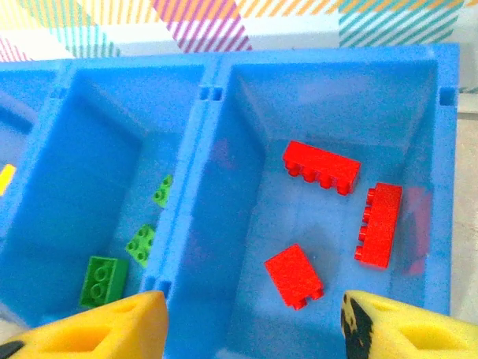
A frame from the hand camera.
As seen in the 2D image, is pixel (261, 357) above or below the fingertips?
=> Below.
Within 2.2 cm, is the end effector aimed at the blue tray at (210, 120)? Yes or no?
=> No.
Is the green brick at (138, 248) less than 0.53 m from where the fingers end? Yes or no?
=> Yes.
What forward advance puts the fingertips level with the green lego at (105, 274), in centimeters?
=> 16.5 cm.
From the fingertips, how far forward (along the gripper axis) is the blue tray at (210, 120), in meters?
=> 0.143 m.
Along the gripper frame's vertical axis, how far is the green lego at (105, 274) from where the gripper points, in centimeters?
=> Down by 13.3 cm.
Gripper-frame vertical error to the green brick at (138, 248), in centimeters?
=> Down by 11.1 cm.
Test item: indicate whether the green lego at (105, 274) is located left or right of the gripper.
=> Left.
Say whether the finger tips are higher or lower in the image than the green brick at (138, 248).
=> Lower.
